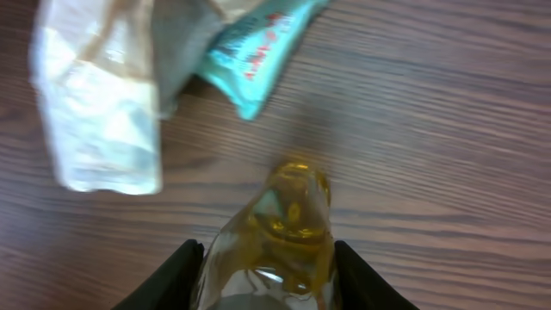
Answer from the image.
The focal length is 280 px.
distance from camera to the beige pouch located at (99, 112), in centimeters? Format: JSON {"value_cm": 10.2}
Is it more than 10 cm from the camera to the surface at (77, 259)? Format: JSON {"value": true}
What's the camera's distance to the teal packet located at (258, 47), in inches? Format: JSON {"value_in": 6.5}
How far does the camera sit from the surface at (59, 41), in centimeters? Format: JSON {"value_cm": 9.1}
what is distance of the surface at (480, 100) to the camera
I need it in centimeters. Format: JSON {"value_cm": 17.8}
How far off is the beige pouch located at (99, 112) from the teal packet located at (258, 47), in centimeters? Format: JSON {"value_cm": 9.6}
